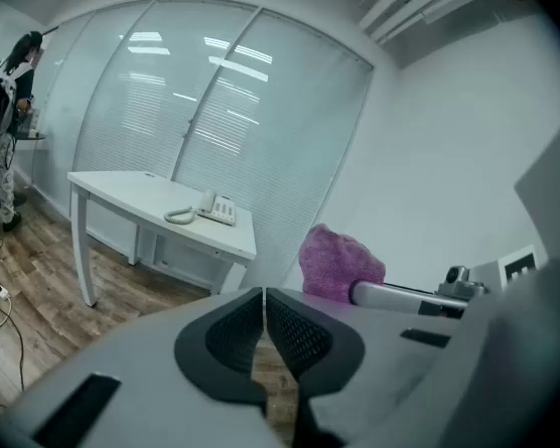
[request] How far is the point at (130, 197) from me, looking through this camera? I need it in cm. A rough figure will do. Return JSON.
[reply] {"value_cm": 39}
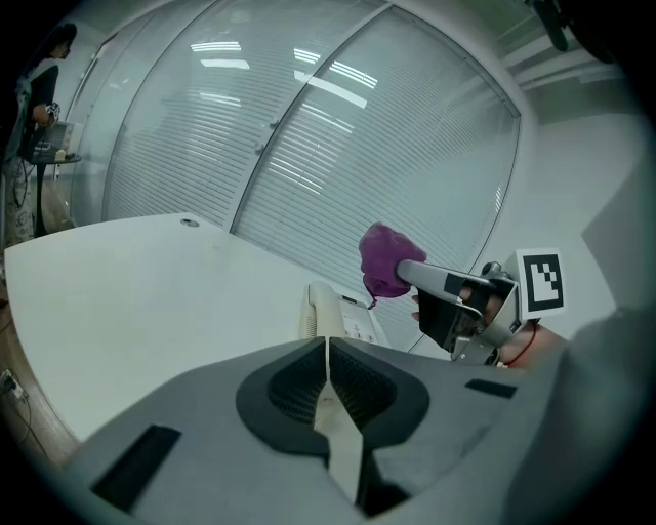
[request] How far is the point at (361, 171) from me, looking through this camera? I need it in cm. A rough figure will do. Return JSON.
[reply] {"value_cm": 52}
